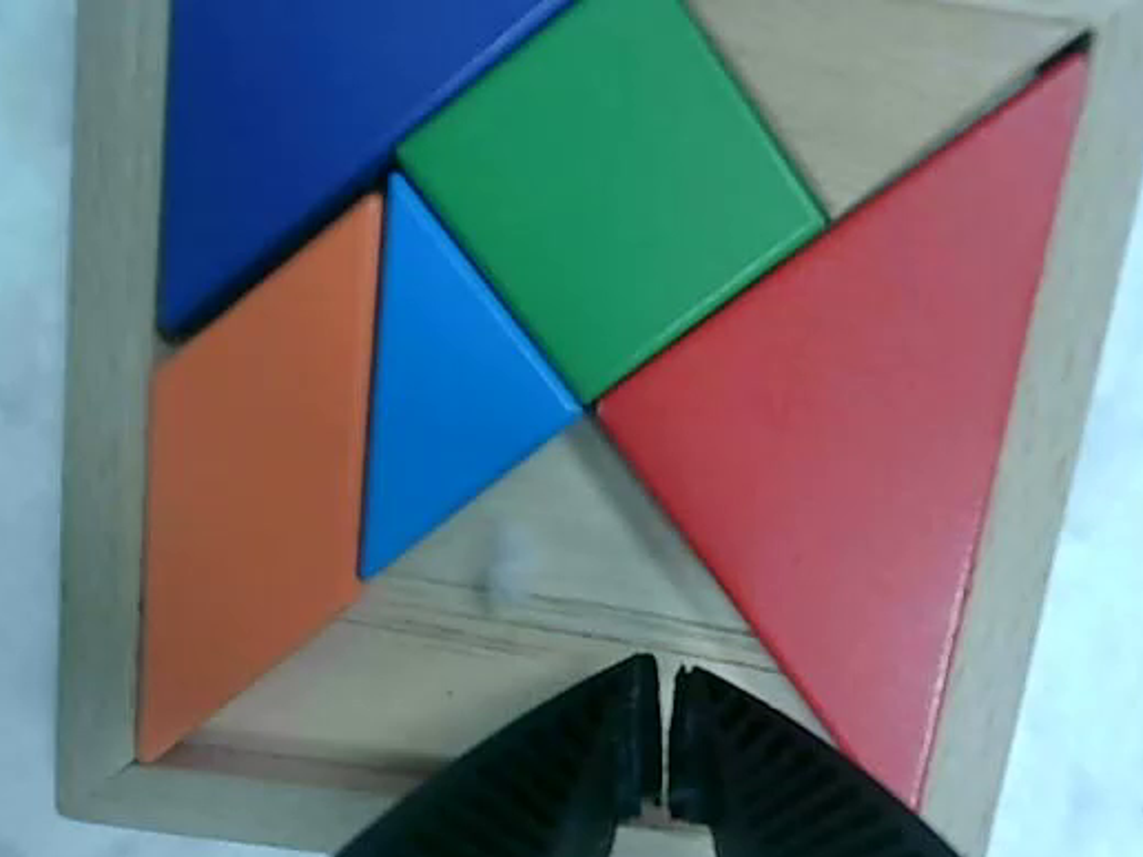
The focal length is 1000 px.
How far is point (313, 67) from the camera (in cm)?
11.8
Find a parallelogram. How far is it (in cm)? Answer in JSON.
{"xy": [258, 455], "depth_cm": 12.9}
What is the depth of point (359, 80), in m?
0.119
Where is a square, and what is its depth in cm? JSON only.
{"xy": [612, 187], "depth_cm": 12.4}
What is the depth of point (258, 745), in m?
0.141
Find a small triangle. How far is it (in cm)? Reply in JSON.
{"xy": [450, 388], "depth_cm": 12.8}
